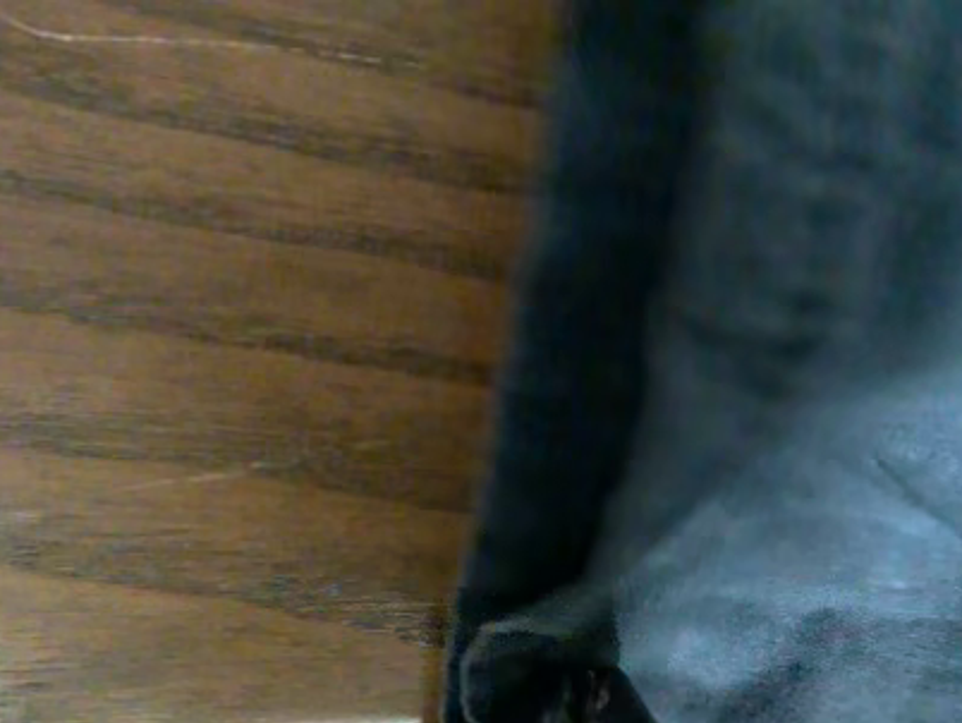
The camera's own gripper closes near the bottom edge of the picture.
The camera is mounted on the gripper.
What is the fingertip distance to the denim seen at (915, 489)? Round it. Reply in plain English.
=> Measured from the fingertips, the denim seen at (915, 489) is 2 inches away.
